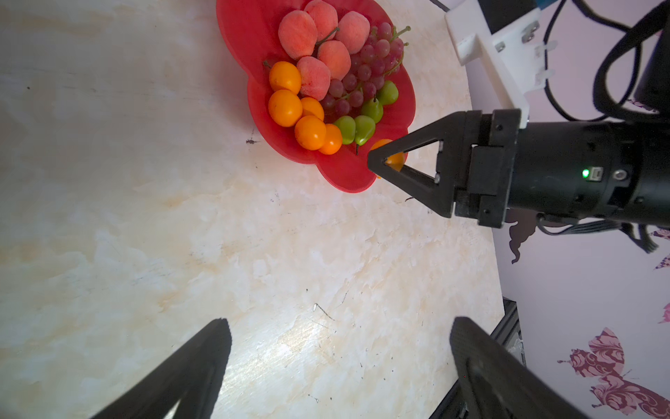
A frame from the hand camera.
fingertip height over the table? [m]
The fingertips are 0.154 m off the table.

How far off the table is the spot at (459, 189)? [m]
Relative to the table, the height of the spot at (459, 189) is 0.161 m.

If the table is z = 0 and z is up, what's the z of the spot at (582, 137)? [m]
The spot at (582, 137) is 0.218 m above the table.

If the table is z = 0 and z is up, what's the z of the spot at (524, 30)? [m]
The spot at (524, 30) is 0.201 m above the table.

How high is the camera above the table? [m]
The lens's height over the table is 0.234 m.

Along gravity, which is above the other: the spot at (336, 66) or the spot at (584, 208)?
The one that's higher is the spot at (584, 208).

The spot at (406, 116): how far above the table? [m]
Measured up from the table, the spot at (406, 116) is at 0.047 m.

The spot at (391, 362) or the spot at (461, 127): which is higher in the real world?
Of the spot at (391, 362) and the spot at (461, 127), the spot at (461, 127) is higher.

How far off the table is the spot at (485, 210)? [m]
Relative to the table, the height of the spot at (485, 210) is 0.177 m.

